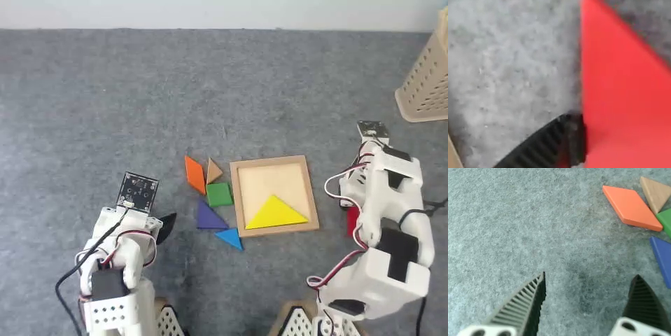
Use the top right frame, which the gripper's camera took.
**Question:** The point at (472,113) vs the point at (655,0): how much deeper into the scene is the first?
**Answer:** 3.2 centimeters

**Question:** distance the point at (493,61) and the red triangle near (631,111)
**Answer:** 4.6 centimeters

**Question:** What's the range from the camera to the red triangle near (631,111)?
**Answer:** 10.9 centimeters

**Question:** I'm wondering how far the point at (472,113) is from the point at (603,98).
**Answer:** 4.8 centimeters

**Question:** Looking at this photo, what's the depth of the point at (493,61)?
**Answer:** 11.8 centimeters

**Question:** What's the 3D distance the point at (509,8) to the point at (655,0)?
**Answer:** 4.3 centimeters

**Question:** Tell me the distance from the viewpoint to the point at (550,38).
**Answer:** 11.1 centimeters

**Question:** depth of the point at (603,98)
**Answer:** 10.8 centimeters

